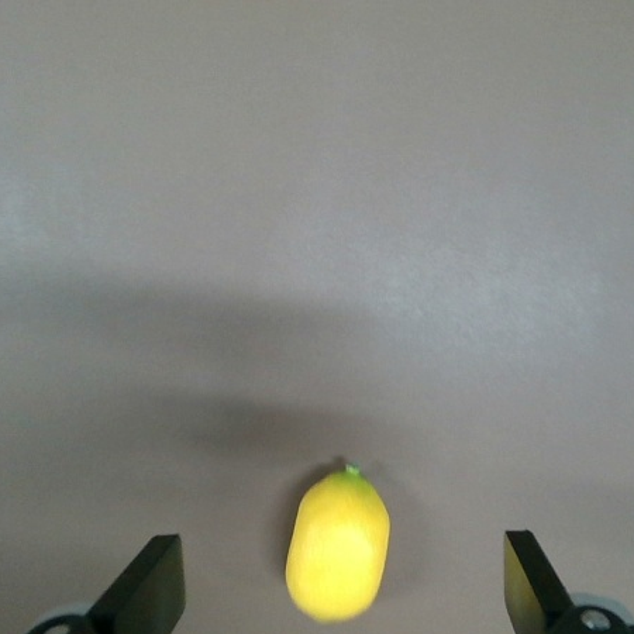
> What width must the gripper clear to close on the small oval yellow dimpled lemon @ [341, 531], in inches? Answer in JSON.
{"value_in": 2.1}
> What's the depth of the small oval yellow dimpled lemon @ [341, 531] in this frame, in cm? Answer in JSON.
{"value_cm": 30.1}
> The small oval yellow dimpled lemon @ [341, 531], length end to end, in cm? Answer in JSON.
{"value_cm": 8.9}
